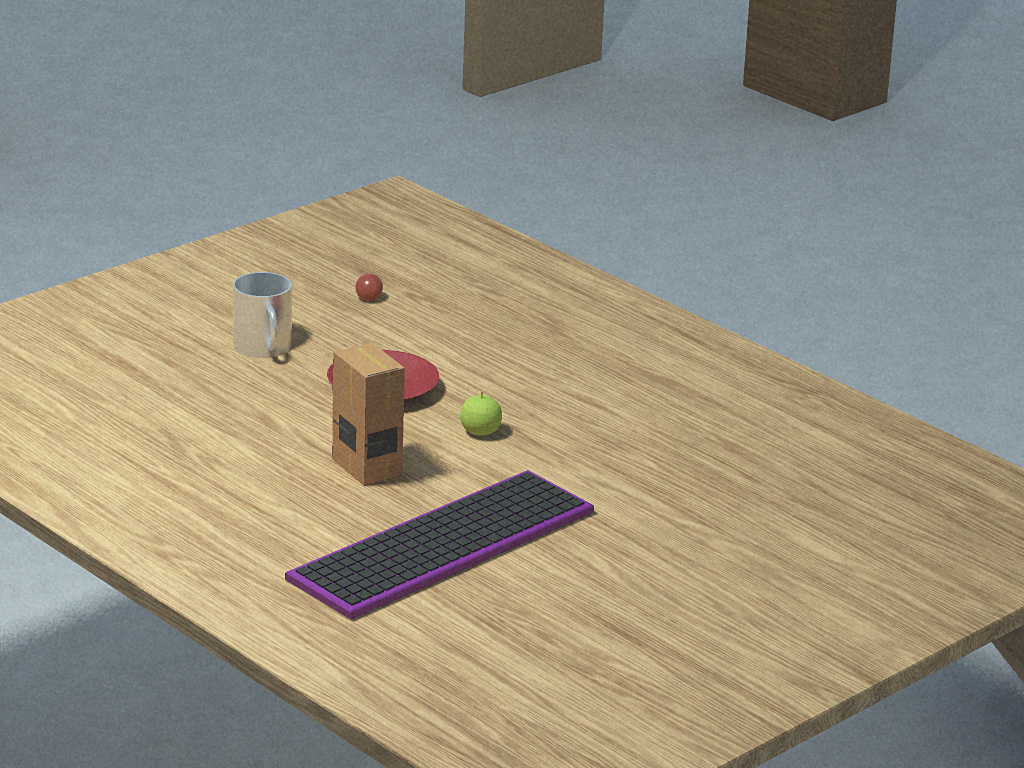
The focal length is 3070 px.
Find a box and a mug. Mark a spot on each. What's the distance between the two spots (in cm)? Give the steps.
Box: at (368, 413), depth ≈ 415.6 cm
Mug: at (262, 314), depth ≈ 451.0 cm
Gap across the image ≈ 22.3 cm
Depth gap = 451.0 - 415.6 = 35.4 cm
Total distance = √(gap across the image² + depth gap²) = √(22.3² + 35.4²) = 41.8 cm
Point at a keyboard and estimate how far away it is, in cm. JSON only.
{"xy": [438, 544], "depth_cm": 403.5}
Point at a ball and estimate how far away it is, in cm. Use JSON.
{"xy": [369, 287], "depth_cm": 470.4}
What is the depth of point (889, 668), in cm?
383.4
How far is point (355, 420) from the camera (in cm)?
418.2
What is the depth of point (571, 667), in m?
3.808
